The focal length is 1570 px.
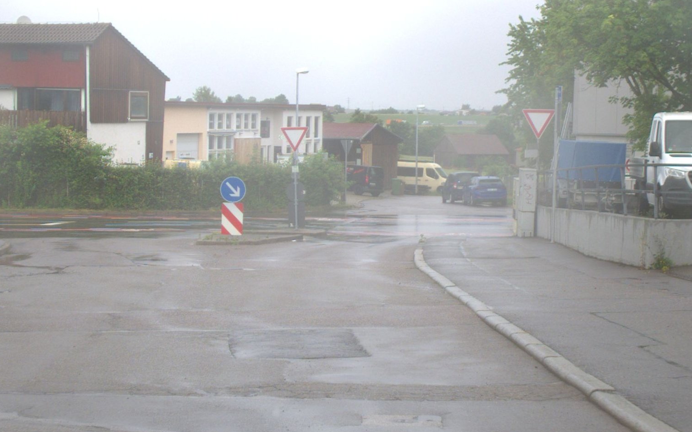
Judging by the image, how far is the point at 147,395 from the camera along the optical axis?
37.4 feet

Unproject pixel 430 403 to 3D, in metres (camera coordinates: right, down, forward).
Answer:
(0.60, 1.33, 11.22)

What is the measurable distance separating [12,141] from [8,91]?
38.3 ft

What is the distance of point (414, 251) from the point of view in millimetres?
32614

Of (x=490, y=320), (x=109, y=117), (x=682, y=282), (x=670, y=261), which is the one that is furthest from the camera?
(x=109, y=117)

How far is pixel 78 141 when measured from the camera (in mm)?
65099

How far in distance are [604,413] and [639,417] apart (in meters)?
0.58

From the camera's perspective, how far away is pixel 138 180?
64.7m

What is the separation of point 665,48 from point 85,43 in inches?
1623

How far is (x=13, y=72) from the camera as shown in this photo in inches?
2991

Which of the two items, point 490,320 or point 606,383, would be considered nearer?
point 606,383

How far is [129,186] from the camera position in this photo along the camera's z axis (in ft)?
213

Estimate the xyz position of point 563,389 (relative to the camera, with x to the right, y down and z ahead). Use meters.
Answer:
(1.64, 1.30, 11.84)

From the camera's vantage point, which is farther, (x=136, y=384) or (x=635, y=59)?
(x=635, y=59)

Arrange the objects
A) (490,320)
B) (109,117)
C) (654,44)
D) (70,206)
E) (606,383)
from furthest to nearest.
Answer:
(109,117) → (70,206) → (654,44) → (490,320) → (606,383)

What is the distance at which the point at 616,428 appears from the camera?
990 centimetres

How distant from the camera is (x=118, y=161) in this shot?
64.9 metres

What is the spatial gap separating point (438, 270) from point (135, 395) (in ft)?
48.5

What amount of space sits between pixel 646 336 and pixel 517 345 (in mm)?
1214

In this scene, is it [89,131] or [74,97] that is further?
[74,97]

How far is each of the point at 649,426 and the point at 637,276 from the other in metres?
13.4

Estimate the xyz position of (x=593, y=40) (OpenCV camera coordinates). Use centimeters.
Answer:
(609, -430, 3870)

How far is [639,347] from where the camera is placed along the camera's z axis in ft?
45.6
